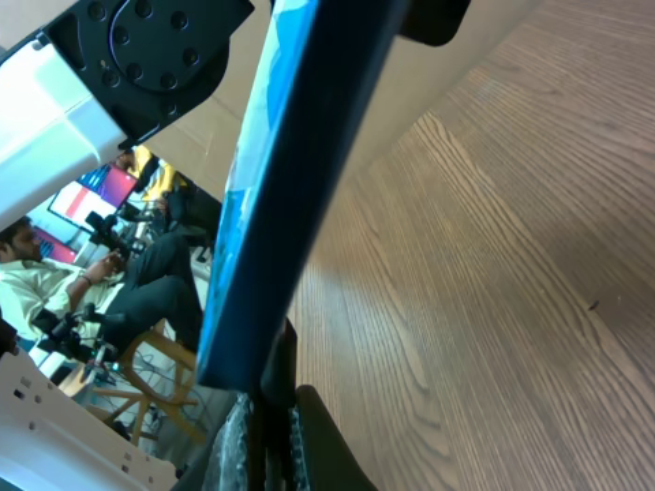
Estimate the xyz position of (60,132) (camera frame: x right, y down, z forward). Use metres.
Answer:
(-0.117, -0.049, 0.183)

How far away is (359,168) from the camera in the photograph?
0.833 m

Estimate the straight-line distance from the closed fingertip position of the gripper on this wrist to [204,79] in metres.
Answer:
0.142

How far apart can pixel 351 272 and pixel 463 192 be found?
0.195 metres

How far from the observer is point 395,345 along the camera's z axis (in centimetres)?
51.5

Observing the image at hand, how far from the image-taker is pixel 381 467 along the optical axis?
0.437 metres

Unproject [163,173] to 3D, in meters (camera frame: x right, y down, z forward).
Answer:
(-1.320, -0.574, 3.453)

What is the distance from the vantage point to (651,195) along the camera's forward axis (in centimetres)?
39.2

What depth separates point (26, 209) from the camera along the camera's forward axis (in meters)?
0.207

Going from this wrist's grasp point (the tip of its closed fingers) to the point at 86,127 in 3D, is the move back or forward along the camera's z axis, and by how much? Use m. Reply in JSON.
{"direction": "forward", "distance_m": 0.089}

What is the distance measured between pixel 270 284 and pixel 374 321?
0.530 metres

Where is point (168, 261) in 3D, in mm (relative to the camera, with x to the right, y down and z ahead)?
(-729, 72, 1976)

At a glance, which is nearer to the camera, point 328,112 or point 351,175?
point 328,112

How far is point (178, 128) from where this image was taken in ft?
2.483

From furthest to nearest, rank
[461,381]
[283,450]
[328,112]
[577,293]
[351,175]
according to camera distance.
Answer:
[351,175], [461,381], [577,293], [283,450], [328,112]

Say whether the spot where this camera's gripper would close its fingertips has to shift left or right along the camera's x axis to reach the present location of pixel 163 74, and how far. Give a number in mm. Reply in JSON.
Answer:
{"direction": "left", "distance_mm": 59}

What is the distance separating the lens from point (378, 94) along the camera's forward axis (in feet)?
2.516

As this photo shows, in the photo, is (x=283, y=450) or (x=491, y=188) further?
(x=491, y=188)

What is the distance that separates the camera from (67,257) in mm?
2680

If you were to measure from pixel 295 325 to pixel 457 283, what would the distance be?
0.964ft

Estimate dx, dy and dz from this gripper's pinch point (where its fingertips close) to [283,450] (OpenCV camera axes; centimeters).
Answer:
(0.0, 0.2, -1.5)

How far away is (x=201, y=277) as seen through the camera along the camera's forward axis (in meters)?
3.303

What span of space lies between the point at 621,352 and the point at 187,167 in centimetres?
68.3

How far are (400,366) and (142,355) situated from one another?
2.315 metres

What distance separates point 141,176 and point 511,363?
3528 mm

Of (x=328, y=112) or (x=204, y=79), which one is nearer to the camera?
(x=328, y=112)

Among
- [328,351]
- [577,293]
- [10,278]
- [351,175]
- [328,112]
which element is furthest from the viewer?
[10,278]
